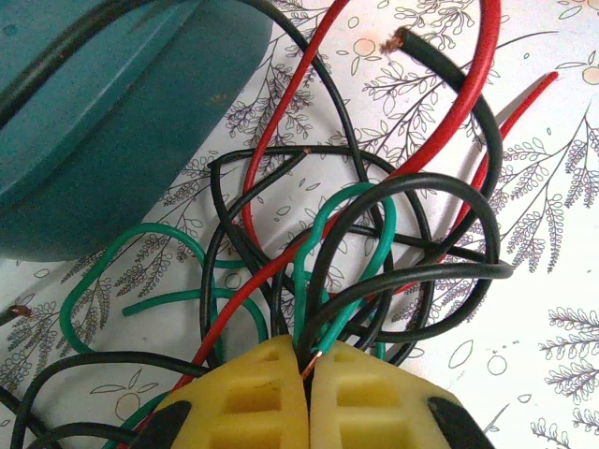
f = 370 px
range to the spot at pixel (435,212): 5 inches
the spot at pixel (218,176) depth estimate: 5 inches
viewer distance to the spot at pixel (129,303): 5 inches
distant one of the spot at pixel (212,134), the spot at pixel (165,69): The spot at pixel (212,134)
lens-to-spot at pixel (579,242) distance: 5 inches
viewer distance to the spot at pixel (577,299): 5 inches
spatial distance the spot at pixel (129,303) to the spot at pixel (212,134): 3 inches
